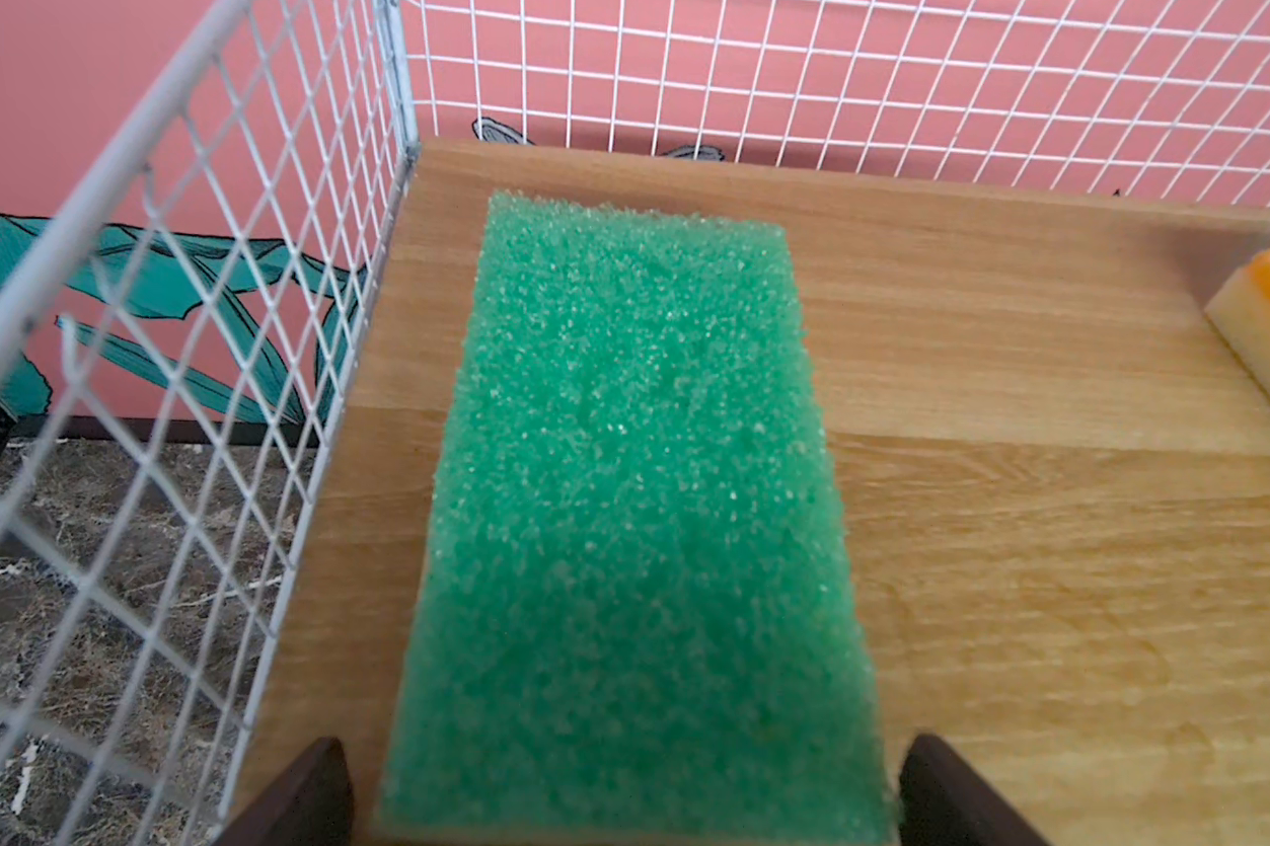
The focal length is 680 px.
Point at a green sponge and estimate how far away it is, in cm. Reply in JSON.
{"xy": [635, 672], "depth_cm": 9.4}
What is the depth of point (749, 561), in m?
0.10
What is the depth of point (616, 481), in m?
0.11
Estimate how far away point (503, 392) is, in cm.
11.9
